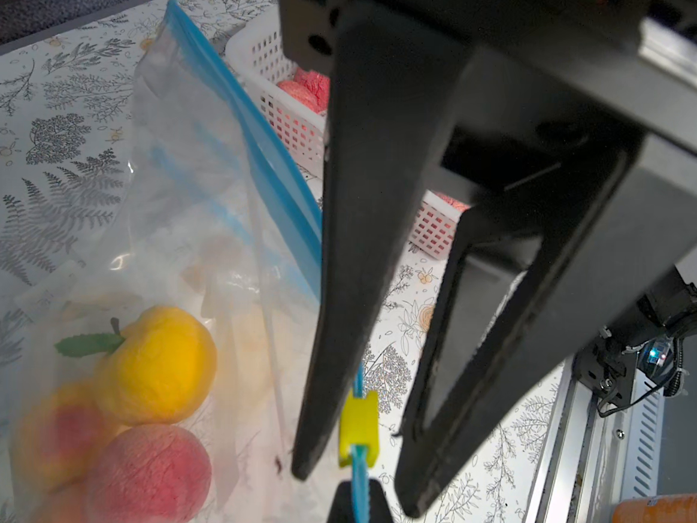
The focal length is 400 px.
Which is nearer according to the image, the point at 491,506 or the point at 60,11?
the point at 491,506

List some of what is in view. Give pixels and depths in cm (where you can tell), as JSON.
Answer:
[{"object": "small yellow plastic slider", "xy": [360, 429]}, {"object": "pink-red peach", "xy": [147, 479], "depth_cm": 23.4}, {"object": "clear plastic zip-top bag", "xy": [182, 159]}]

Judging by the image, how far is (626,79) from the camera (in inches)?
2.14

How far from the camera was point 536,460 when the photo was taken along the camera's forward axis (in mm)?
399

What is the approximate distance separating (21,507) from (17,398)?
82mm

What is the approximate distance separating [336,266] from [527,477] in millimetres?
413

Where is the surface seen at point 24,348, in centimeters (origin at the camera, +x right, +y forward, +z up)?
(-25.6, 32.1, -6.5)

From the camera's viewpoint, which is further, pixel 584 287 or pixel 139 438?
pixel 139 438

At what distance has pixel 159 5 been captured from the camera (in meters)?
0.572

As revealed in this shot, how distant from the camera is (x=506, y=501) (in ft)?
1.217

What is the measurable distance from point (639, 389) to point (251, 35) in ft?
1.910

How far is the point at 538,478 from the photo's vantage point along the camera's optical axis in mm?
391

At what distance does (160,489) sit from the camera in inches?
9.22

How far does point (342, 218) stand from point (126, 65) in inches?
21.82

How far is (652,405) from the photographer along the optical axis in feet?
1.559

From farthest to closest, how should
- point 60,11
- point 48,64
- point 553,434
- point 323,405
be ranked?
point 60,11
point 48,64
point 553,434
point 323,405

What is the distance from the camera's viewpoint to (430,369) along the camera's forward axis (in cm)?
9.1

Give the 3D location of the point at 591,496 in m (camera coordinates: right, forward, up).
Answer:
(0.243, 0.397, -0.221)
